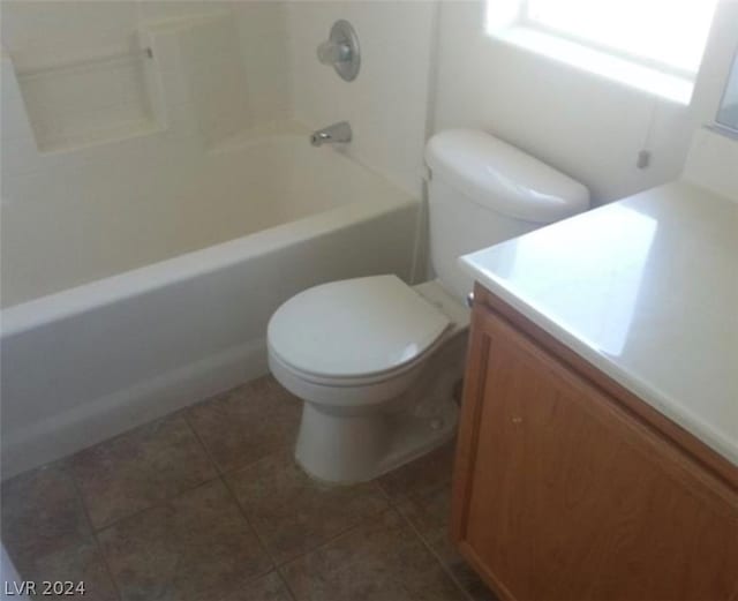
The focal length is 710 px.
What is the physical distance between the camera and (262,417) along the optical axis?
2.00 meters

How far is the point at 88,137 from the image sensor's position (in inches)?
87.1

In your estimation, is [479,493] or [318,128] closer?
[479,493]

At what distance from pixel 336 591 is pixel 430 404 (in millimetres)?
558

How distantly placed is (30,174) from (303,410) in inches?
43.6

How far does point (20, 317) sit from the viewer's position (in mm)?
1645

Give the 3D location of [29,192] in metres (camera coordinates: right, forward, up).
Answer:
(-1.03, 2.14, 0.33)

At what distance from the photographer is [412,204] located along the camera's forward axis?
2043 millimetres

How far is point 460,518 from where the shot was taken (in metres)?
1.44

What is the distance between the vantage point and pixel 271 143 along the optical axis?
8.12 feet

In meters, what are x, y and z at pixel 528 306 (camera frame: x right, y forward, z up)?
(0.23, 1.01, -0.01)

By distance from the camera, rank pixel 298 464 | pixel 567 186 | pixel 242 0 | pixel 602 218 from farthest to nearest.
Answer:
pixel 242 0 > pixel 298 464 > pixel 567 186 > pixel 602 218

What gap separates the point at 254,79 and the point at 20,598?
72.9 inches

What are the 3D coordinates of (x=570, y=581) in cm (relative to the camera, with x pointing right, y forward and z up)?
(34, 120, -48)

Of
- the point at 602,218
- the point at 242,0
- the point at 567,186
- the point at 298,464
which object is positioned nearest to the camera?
the point at 602,218

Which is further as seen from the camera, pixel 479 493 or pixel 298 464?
pixel 298 464

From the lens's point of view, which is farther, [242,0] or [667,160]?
[242,0]

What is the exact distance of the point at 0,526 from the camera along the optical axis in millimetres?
1699

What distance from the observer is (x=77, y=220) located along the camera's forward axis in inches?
89.0

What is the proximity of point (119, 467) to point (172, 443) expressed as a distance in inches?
5.8

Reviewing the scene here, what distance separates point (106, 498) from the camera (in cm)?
177

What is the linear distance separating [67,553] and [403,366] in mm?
897

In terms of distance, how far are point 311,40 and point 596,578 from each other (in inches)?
71.4
